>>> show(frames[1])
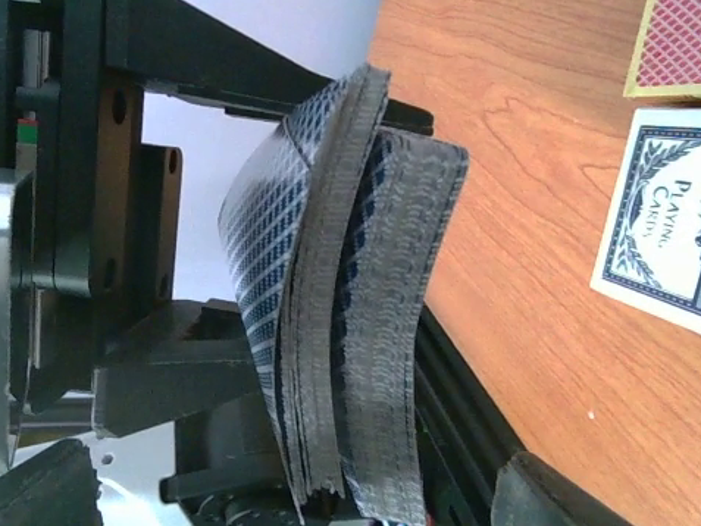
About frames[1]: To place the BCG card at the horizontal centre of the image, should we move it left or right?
left
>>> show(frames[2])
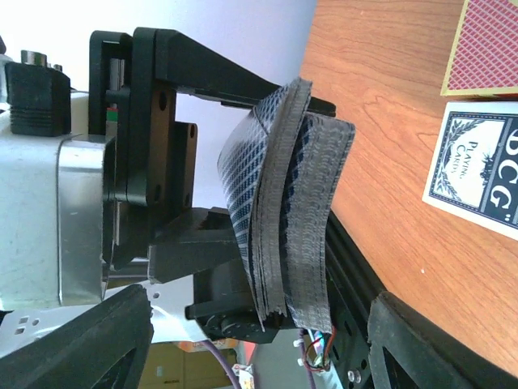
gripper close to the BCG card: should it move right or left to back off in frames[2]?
left
